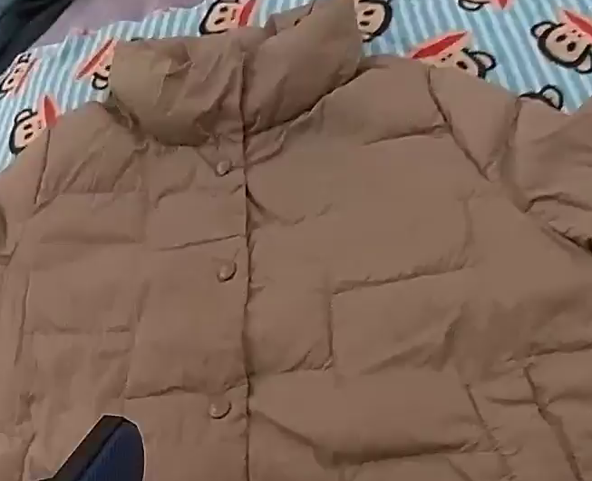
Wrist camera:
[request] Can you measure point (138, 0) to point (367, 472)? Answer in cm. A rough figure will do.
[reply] Close to 62cm.
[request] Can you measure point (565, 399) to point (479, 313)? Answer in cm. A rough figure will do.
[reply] Close to 8cm.
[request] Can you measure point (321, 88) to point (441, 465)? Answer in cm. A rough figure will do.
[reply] Close to 31cm.
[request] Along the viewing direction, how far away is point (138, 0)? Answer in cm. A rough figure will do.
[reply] Roughly 66cm.
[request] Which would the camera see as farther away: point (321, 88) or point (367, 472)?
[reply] Point (321, 88) is the more distant one.
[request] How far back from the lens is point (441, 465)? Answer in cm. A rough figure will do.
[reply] 28cm.
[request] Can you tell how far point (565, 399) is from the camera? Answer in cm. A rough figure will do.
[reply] 29cm from the camera.
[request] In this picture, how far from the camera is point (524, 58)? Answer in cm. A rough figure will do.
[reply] 48cm, roughly.
